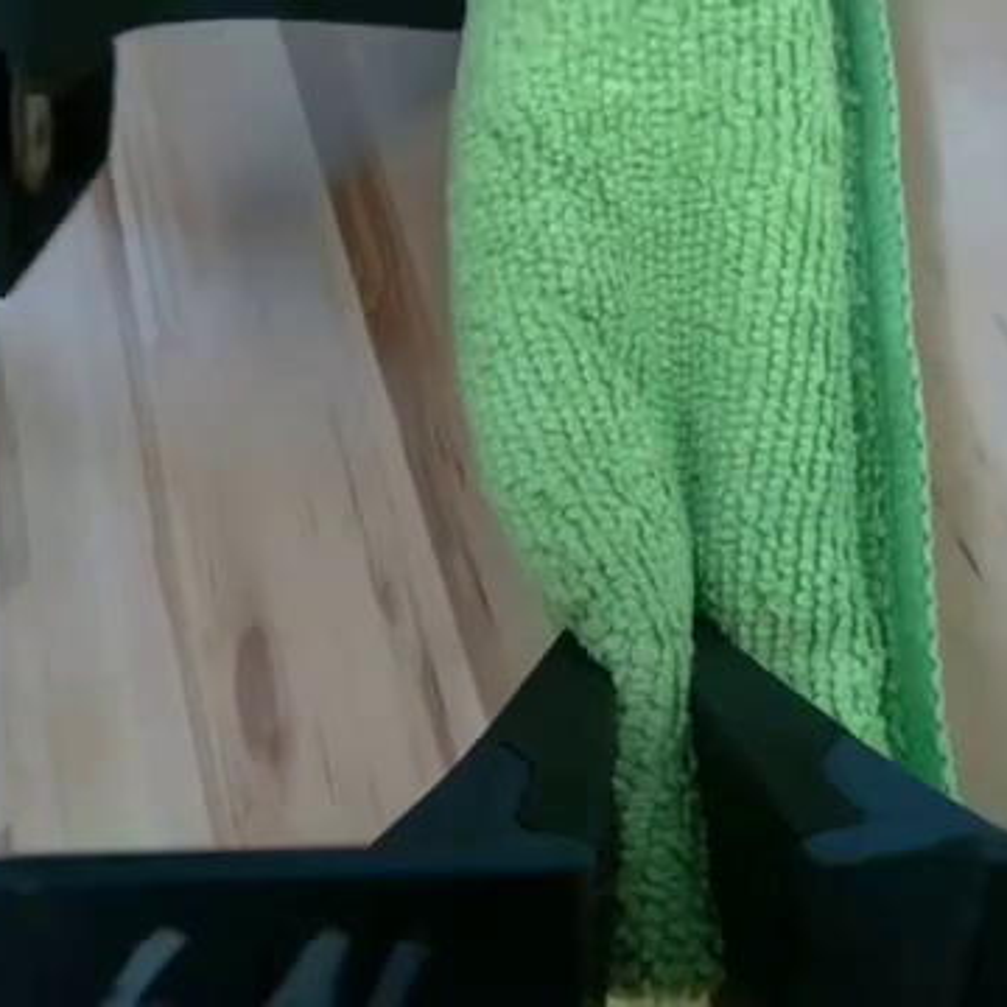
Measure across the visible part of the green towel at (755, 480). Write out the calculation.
Actual size ≈ 4.7 cm
Edges: (499, 502), (925, 466)
Size in pixels = √((925 − 499)² + (502 − 466)²) = 428 px
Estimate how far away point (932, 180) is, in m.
0.100
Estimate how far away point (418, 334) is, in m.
0.156
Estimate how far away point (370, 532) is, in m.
0.159
